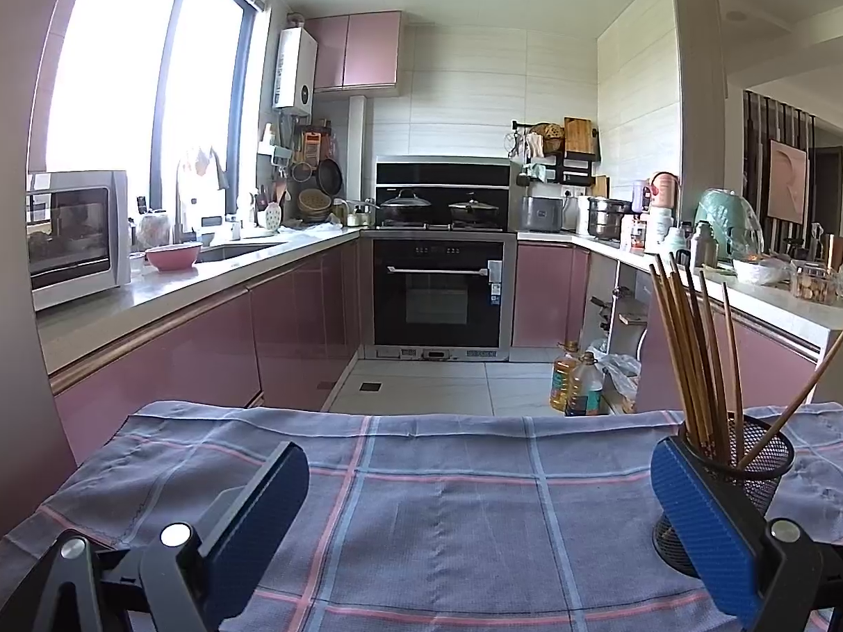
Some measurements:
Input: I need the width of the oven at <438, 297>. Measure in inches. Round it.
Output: I'd put it at 34 in.
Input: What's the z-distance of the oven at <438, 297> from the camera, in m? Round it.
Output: Approximately 2.51 m.
